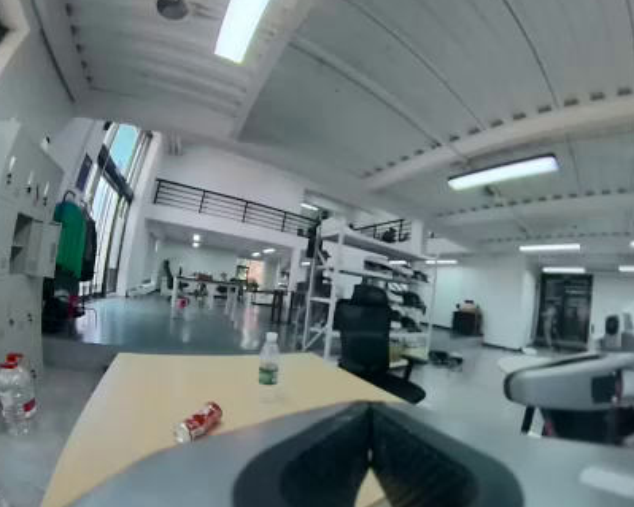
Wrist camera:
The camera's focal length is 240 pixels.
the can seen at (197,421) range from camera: 45.3 centimeters.
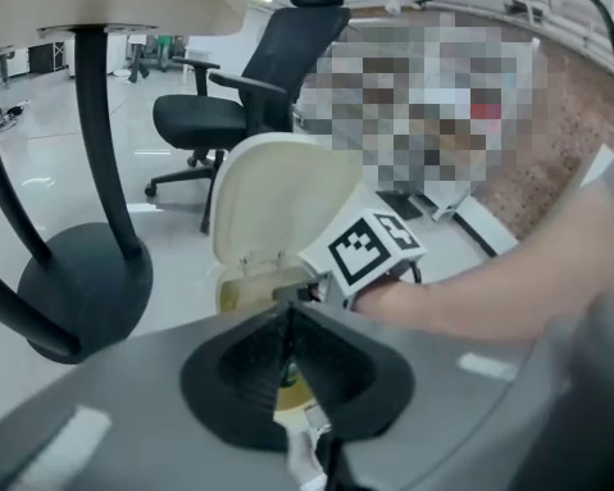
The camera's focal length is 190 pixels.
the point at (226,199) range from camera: 17.9 centimeters.
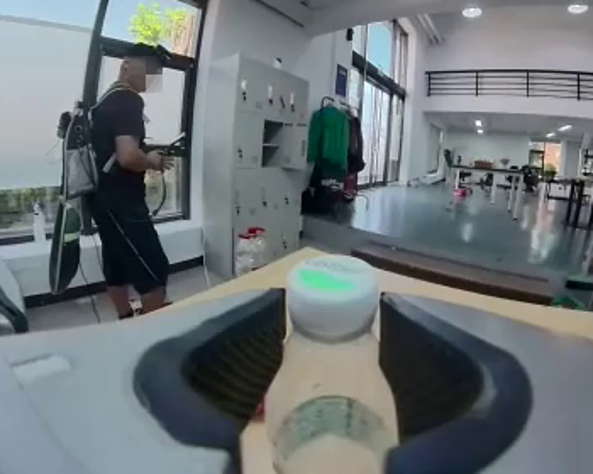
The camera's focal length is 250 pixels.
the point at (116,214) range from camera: 108.5 centimeters.
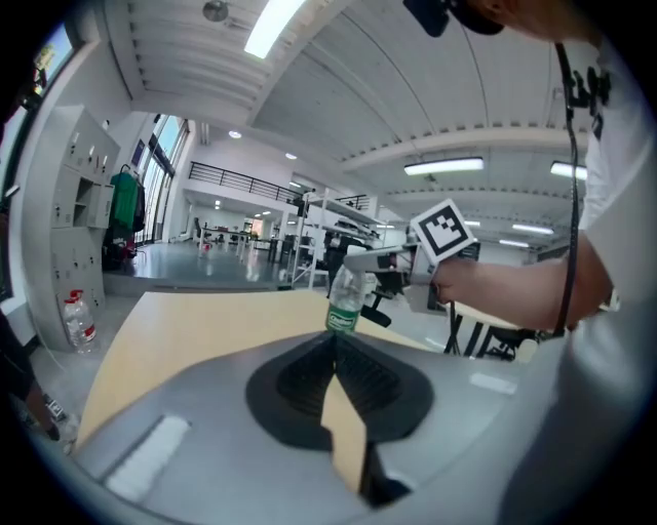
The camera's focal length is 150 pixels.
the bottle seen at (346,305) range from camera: 26.1 centimeters.
